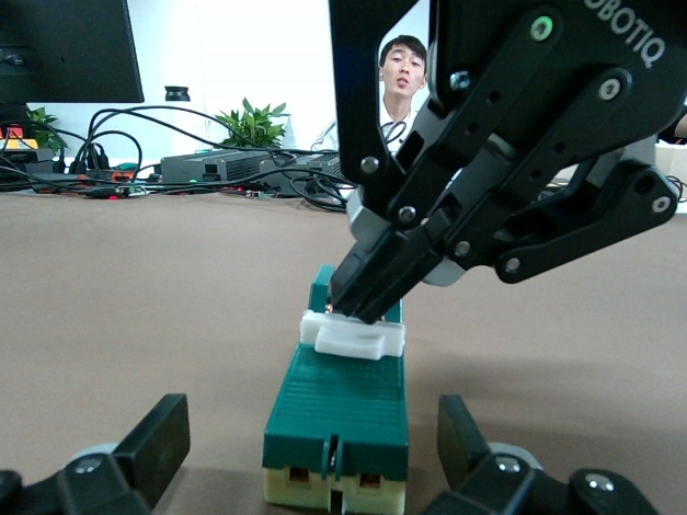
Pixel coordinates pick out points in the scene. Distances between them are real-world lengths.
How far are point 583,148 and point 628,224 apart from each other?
0.113ft

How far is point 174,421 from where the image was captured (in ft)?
0.455

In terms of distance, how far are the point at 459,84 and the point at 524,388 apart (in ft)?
0.472

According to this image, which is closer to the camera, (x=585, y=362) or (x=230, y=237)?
(x=585, y=362)

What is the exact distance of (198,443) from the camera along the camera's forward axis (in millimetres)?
160

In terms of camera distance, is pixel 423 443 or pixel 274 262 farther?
pixel 274 262

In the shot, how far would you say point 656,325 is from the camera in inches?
10.18

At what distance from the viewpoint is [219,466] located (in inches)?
5.89

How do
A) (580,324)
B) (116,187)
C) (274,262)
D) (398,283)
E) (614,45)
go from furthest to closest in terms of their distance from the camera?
1. (116,187)
2. (274,262)
3. (580,324)
4. (398,283)
5. (614,45)

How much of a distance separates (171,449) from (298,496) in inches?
1.72

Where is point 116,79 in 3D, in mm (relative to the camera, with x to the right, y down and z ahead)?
(-414, -326, 779)

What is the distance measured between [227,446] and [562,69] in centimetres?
16.7

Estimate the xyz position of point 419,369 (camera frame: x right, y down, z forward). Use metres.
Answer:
(0.038, 0.056, 0.210)

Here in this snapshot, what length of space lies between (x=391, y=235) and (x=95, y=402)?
0.147 metres

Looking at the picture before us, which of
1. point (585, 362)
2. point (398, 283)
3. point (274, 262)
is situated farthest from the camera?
point (274, 262)

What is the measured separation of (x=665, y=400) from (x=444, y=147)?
16.4 cm

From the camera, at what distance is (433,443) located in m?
0.162

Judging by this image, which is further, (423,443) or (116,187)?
(116,187)

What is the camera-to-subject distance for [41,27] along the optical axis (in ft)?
2.507

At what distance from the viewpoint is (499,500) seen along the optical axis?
92 mm

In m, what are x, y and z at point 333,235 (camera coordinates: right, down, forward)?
(-0.010, -0.024, 0.461)

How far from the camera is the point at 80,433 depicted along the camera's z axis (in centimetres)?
16.5

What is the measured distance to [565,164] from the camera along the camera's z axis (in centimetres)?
12.7
